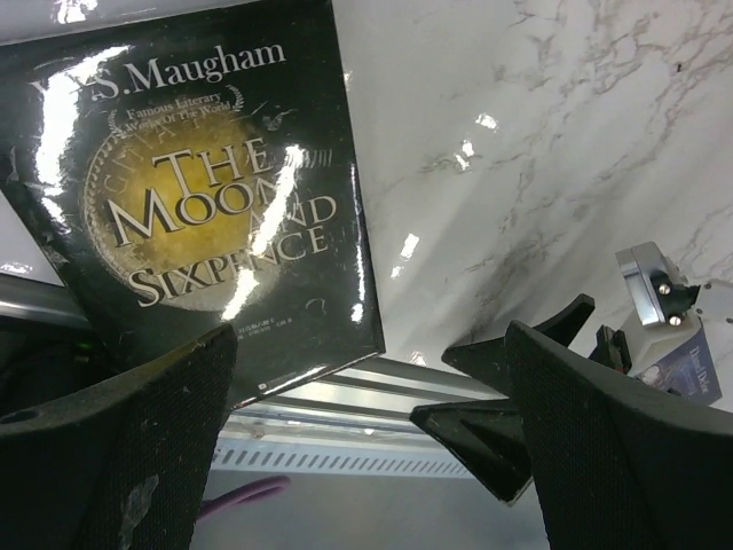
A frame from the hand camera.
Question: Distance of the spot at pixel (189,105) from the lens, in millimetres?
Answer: approx. 187 millimetres

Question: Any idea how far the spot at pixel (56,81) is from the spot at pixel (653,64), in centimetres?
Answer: approx. 31.9 centimetres

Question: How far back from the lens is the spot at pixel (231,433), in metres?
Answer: approx. 0.336 metres

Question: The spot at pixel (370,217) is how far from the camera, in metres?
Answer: approx. 0.273 metres

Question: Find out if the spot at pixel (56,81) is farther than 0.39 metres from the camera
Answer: no

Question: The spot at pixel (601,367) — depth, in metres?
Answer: approx. 0.106 metres

